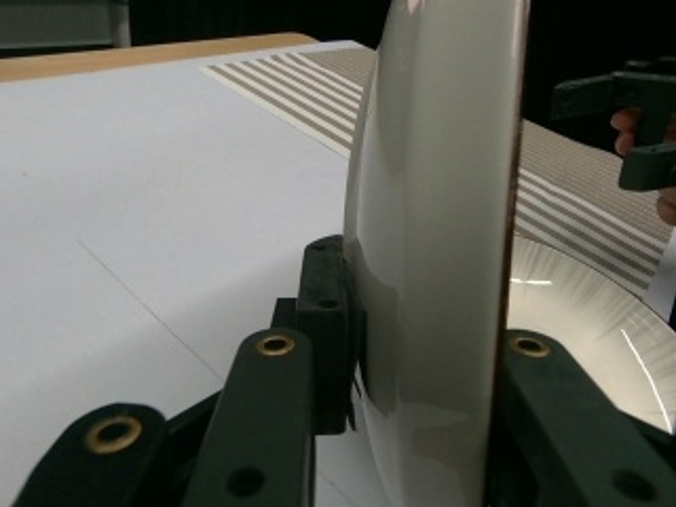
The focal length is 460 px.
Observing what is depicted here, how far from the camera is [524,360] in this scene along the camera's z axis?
73 mm

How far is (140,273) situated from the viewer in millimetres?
244

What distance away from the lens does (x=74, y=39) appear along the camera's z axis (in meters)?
1.396

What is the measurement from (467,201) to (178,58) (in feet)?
1.664

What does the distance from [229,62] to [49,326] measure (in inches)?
14.92

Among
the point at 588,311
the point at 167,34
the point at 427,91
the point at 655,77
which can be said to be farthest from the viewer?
the point at 167,34

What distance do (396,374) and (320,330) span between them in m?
0.017

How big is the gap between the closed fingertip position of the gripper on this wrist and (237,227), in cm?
19.4

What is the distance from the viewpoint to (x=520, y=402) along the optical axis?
65mm

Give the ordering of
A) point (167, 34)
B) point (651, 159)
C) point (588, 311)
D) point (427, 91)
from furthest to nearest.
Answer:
point (167, 34)
point (588, 311)
point (651, 159)
point (427, 91)

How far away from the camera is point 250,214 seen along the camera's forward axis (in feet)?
0.997

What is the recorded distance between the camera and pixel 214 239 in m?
0.278

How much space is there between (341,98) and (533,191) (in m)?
0.216

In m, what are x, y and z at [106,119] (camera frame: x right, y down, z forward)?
(-0.183, -0.106, 0.355)

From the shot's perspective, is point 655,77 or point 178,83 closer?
point 655,77

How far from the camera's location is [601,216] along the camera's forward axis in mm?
405

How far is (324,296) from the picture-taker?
0.285 feet

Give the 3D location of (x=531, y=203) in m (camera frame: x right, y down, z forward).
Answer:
(0.167, -0.043, 0.399)

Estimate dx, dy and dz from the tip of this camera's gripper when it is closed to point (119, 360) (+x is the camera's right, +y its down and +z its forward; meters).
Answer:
(-0.106, 0.041, 0.090)

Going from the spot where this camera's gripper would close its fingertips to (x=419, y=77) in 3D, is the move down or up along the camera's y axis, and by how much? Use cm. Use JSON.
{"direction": "up", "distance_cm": 3.1}

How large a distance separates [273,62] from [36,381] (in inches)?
17.30

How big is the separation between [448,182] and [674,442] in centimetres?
4.7

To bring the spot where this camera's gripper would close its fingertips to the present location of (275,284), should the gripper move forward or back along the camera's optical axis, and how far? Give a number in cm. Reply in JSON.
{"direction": "forward", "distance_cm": 14.8}

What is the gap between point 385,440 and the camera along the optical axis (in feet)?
0.261

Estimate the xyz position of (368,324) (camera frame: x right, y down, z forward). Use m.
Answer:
(0.006, 0.013, 0.084)

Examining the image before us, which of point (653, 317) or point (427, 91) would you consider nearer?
point (427, 91)

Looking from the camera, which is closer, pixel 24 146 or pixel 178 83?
pixel 24 146
